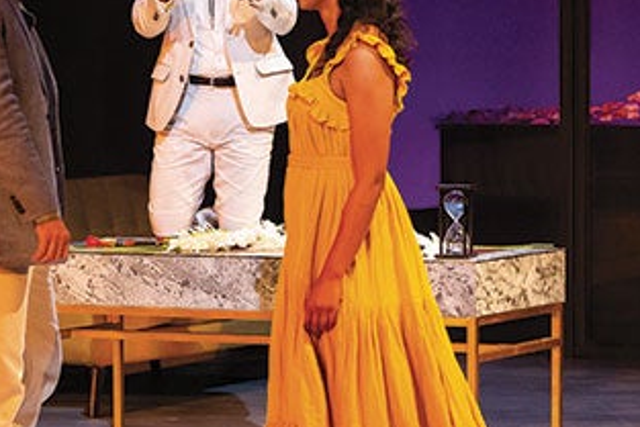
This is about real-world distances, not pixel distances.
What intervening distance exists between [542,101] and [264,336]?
18.0 feet

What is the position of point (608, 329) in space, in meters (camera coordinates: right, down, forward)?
(1.21, 0.49, 16.20)

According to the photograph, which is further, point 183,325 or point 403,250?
point 183,325

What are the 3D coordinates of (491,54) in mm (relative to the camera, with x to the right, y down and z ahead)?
(731, -679, 16355)

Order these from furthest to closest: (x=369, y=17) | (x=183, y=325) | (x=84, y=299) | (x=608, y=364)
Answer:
1. (x=608, y=364)
2. (x=183, y=325)
3. (x=84, y=299)
4. (x=369, y=17)

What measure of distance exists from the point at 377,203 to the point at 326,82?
31 centimetres

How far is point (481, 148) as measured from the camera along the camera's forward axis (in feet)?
53.6

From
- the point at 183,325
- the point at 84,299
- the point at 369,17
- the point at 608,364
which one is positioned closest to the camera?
the point at 369,17

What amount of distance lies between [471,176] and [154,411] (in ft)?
9.05

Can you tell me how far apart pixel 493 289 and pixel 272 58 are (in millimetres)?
2544

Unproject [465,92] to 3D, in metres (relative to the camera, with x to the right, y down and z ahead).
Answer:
(0.62, -0.51, 16.36)

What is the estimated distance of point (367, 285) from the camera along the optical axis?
903 centimetres

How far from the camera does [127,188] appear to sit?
14.6 m

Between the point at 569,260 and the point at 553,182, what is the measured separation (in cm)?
34

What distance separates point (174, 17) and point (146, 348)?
79.4 inches

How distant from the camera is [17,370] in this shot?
883 centimetres

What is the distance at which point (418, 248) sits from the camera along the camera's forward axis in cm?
919

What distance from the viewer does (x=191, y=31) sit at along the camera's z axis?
1227cm

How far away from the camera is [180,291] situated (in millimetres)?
10487

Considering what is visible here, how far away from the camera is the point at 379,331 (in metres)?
9.03

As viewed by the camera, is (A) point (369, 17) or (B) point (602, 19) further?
(B) point (602, 19)

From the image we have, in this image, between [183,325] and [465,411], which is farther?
[183,325]

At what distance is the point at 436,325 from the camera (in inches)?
361
